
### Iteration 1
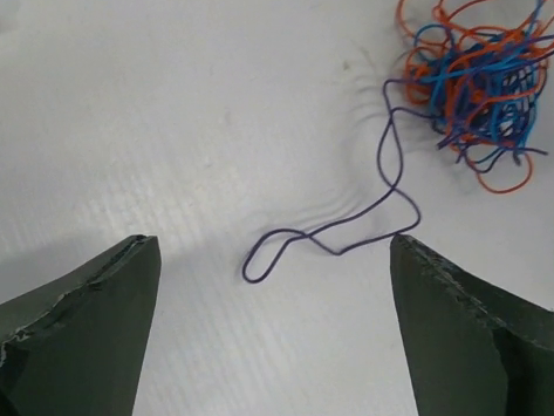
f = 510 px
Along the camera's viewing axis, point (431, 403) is 11 centimetres out.

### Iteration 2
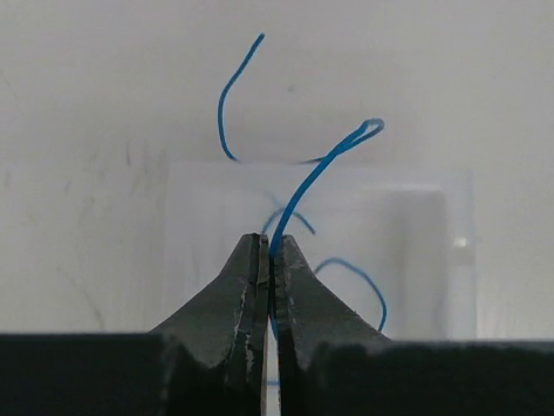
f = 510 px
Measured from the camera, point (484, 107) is 28 centimetres away.
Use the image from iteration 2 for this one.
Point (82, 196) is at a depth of 29 centimetres.
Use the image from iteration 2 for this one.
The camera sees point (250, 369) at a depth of 7 centimetres.

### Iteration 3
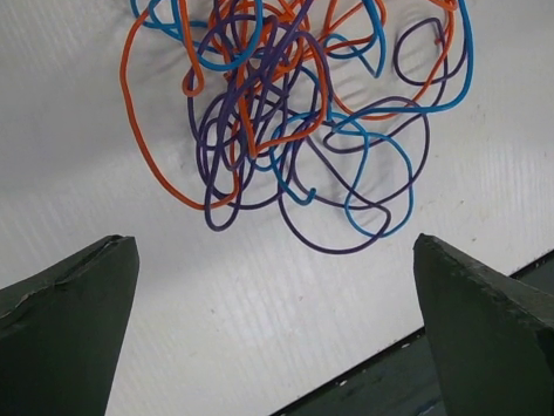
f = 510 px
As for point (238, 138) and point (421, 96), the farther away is point (421, 96).
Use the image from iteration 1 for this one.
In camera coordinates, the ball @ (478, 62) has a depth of 28 centimetres.
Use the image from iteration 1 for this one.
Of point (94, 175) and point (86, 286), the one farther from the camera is point (94, 175).
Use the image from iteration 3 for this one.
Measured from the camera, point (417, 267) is 15 centimetres away.
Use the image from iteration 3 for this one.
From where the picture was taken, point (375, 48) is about 22 centimetres away.
